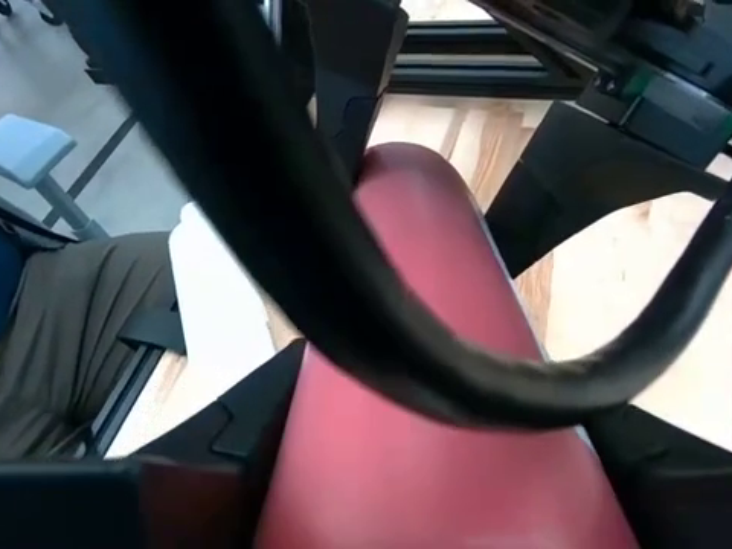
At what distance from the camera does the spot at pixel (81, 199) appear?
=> The camera is 1.744 m from the spot at pixel (81, 199).
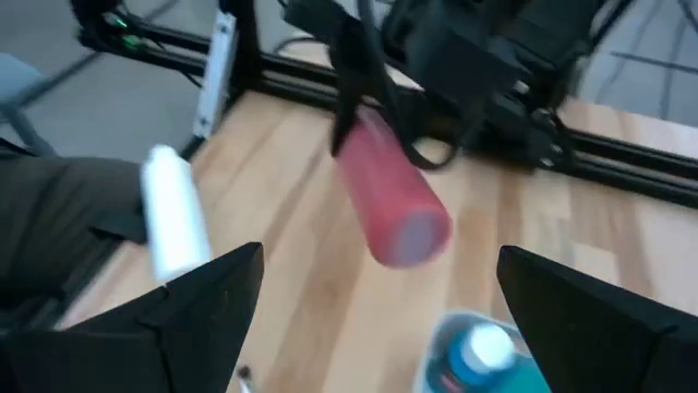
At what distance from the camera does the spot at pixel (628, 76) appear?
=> The camera is 2.252 m from the spot at pixel (628, 76).
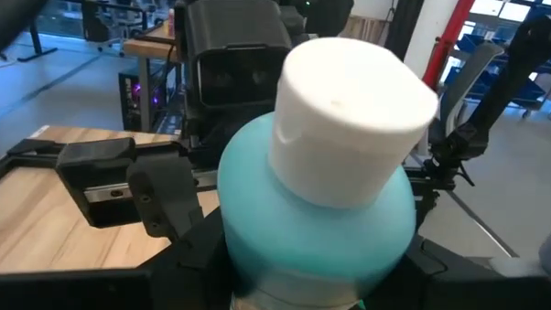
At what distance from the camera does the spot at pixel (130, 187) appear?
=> The camera is 0.141 m from the spot at pixel (130, 187).
